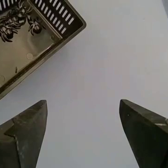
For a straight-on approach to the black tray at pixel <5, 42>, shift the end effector 10 centimeters left and 3 centimeters up.
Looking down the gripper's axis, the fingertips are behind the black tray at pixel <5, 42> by 13 centimeters.
